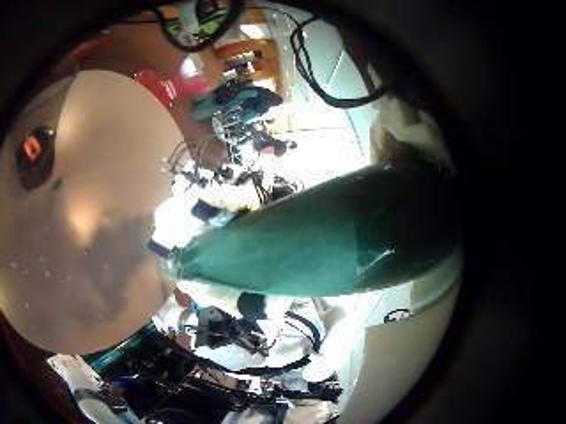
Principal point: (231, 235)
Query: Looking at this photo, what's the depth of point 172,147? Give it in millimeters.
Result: 463 millimeters from the camera.
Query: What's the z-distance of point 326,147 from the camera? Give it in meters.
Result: Its depth is about 2.533 meters.
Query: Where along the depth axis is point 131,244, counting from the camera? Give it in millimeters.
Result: 330 millimeters or so.
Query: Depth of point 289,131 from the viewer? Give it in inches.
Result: I'd estimate 112.8 inches.
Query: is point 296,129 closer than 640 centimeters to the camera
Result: yes
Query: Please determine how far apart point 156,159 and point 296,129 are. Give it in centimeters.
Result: Best guess: 410.7 centimeters.
